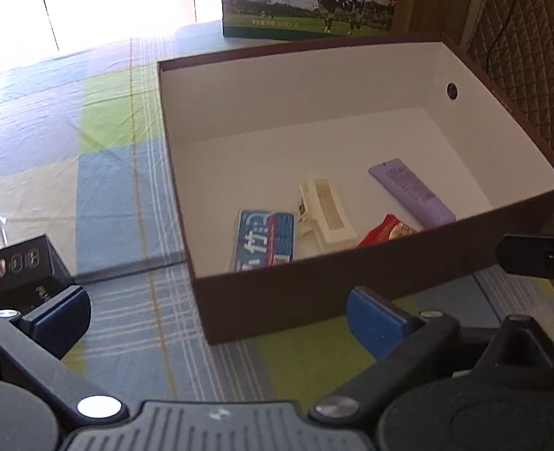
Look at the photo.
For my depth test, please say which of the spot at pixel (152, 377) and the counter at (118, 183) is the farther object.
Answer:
The counter at (118, 183)
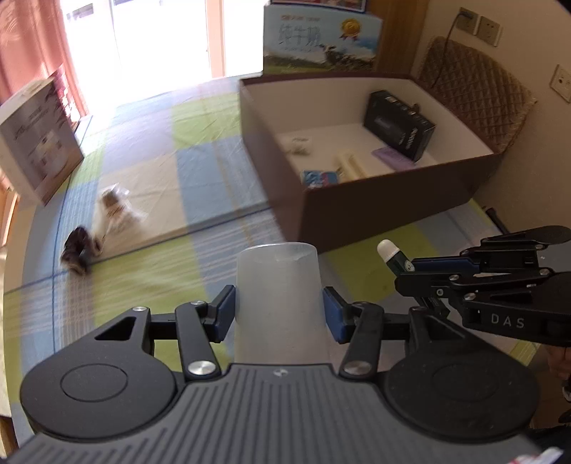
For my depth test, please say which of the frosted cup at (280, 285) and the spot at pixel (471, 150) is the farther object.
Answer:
The spot at pixel (471, 150)
